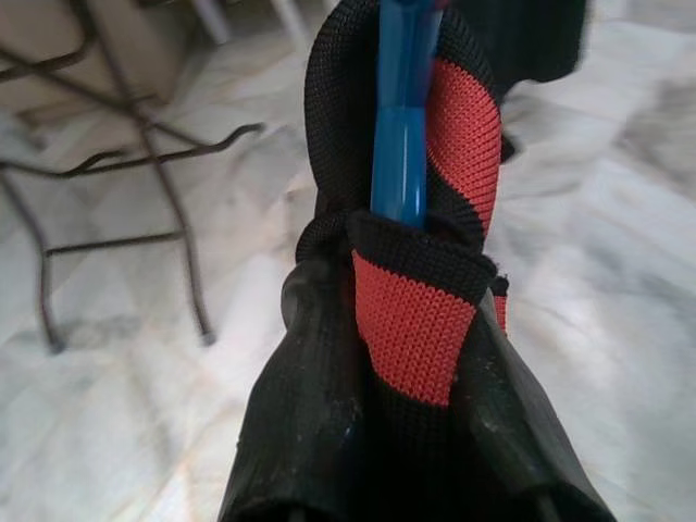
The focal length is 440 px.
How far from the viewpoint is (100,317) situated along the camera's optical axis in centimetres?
95.6

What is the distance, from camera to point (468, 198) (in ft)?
0.228

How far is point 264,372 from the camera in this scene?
2.43 inches

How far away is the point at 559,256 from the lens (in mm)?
799

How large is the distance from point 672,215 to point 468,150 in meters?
0.926

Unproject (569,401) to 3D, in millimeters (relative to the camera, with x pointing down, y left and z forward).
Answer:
(213, -346, 681)

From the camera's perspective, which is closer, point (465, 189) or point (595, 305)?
point (465, 189)

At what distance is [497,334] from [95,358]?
1027mm

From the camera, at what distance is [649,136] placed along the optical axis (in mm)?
853

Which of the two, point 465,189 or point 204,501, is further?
point 204,501

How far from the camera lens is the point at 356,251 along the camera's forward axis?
6.4cm

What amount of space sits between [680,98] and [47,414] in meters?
1.418

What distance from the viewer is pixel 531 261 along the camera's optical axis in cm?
80.3

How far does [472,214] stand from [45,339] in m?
1.148

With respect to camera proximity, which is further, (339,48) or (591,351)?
(591,351)

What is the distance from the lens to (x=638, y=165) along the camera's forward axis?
2.742 feet

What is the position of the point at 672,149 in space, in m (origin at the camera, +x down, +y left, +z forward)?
(-0.223, -0.625, 0.835)

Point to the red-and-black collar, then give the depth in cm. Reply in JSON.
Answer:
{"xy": [419, 315], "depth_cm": 5.6}
